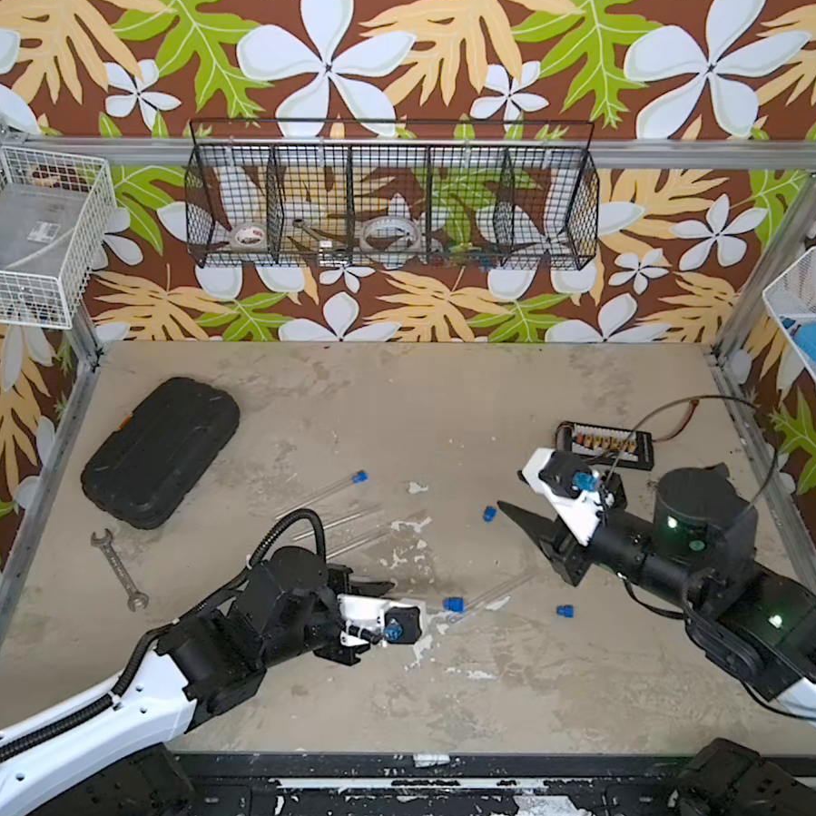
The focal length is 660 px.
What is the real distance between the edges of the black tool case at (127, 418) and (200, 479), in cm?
15.8
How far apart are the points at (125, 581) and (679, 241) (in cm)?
101.3
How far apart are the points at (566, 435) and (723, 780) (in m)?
0.546
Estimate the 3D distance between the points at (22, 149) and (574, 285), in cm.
89.0
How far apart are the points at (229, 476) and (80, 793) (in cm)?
53.2
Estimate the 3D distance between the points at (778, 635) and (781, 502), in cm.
69.6
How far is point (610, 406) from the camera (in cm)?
114.7
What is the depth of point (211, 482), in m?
1.046
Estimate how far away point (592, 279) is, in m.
1.160
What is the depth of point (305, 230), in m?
1.004
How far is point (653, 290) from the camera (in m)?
1.175
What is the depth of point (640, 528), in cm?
58.4
